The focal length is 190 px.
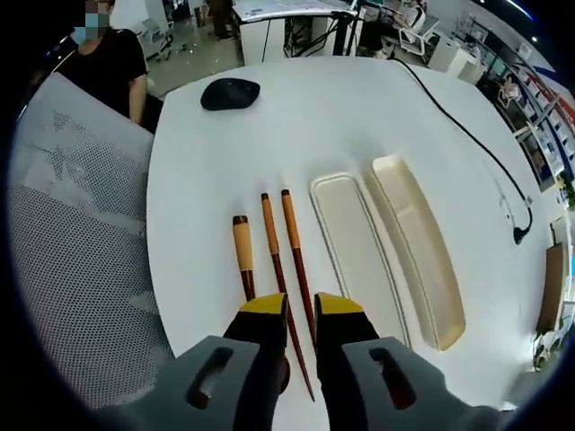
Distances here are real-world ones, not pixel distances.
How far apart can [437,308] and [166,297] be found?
29.7 cm

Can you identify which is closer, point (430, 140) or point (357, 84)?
point (430, 140)

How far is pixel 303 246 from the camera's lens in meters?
0.181

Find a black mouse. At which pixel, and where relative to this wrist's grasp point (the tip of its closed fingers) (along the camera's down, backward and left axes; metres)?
(229, 92), offset (-0.230, -0.104, 0.112)

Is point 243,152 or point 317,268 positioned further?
point 243,152

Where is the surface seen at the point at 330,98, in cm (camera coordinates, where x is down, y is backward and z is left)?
(-17.8, -26.3, -5.2)

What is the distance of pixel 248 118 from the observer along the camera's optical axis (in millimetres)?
242

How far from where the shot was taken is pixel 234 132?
0.232 metres

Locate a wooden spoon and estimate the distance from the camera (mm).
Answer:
(243, 256), 170 mm

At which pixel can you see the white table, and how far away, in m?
(314, 126), 0.238 m

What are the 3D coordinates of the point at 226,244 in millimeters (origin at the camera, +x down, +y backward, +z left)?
(35, -180, 71)

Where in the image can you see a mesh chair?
(81, 268)

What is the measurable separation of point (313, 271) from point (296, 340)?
0.071 metres

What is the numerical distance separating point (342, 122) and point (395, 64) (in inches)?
14.15

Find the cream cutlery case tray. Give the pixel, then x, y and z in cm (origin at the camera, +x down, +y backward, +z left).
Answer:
(355, 247), at (3.7, -18.0, -5.7)

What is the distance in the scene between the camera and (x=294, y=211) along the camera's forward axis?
0.194m

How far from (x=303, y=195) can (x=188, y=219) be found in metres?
0.131

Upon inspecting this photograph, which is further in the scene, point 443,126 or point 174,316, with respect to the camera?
point 443,126

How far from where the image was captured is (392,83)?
0.993 feet

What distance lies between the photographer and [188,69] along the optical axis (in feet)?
5.720

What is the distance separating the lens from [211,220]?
188mm

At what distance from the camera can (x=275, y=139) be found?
0.227 m

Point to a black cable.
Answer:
(467,135)
